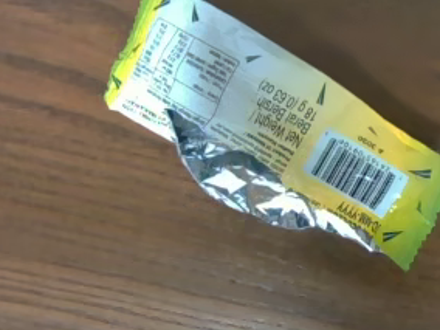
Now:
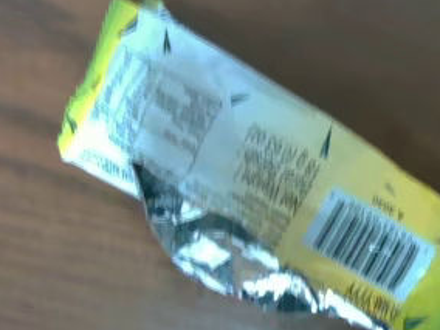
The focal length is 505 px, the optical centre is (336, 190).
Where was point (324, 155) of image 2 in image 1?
[320, 102]
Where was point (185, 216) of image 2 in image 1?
[209, 152]
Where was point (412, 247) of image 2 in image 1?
[390, 175]
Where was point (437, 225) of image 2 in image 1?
[410, 160]
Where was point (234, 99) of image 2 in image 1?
[249, 59]
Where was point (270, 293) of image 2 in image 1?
[278, 211]
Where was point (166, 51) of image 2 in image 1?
[194, 21]
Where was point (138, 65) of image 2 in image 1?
[172, 33]
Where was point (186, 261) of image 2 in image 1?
[211, 187]
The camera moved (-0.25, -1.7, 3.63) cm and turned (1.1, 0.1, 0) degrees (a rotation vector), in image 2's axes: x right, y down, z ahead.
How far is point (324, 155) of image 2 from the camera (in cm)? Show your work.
Same point in image 1: (320, 102)
Lens distortion: small
With the camera's turn undone = (320, 102) rotated by (-1.1, -0.1, 0) degrees = (319, 112)
Shift in y = 112 - 155 = -43 px
Pixels from centre = 112 - 190 = -78 px
Depth = (focal length * move down - pixels from centre * move ahead) / shift = (505 * (-1.7) - (-78) * 3.63) / (-43) = (-858.5 - (-283.14)) / (-43) = -575.36 / (-43) = 13.4 cm
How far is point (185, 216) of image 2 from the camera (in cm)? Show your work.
Same point in image 1: (209, 152)
Lens distortion: small
With the camera's turn undone = (209, 152) rotated by (-1.1, -0.1, 0) degrees = (208, 162)
Shift in y = 162 - 216 = -54 px
Pixels from centre = 162 - 190 = -28 px
Depth = (focal length * move down - pixels from centre * move ahead) / shift = (505 * (-1.7) - (-28) * 3.63) / (-54) = (-858.5 - (-101.64)) / (-54) = -756.86 / (-54) = 14.0 cm
